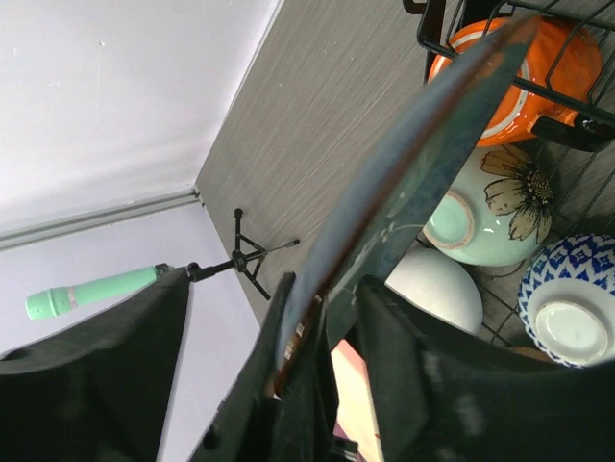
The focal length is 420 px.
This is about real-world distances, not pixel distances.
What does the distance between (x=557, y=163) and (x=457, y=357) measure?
338 millimetres

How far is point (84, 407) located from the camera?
66 millimetres

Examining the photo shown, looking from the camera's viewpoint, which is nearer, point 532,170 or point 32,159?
point 532,170

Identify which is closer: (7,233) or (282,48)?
(282,48)

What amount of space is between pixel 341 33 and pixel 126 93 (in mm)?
341

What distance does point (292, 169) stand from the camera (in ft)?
2.178

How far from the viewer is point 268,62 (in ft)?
2.093

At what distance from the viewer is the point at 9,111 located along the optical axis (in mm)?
546

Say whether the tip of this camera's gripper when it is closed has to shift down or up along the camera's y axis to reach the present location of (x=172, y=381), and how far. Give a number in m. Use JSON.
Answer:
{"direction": "down", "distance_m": 0.027}

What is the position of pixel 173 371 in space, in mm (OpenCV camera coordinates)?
(-40, 42, 122)

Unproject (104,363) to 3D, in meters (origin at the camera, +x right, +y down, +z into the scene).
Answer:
(-0.037, 0.024, 0.073)

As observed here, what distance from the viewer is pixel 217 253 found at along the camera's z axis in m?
1.025

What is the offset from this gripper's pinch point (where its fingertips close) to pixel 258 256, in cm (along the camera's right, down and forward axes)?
(-7.9, 3.0, 62.5)

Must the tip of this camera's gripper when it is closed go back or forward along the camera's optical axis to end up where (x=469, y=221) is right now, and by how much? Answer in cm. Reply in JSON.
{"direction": "forward", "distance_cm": 20.1}

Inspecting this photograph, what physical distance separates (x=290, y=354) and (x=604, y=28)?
1.008 ft

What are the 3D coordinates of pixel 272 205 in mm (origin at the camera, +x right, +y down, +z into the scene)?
(-64, -45, 739)

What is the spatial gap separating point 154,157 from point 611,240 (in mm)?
747

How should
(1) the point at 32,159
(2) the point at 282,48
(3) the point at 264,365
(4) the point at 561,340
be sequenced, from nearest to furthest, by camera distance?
(3) the point at 264,365
(4) the point at 561,340
(2) the point at 282,48
(1) the point at 32,159

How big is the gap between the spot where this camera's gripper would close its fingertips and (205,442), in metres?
0.080

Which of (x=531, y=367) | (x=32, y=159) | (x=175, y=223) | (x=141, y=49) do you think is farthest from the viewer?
(x=175, y=223)

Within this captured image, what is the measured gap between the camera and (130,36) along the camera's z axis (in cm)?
53.4

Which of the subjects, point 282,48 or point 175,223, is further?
point 175,223

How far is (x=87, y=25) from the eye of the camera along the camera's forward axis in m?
0.490

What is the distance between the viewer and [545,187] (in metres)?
0.352

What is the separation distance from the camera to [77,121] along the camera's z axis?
62.6cm

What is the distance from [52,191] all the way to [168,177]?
240mm
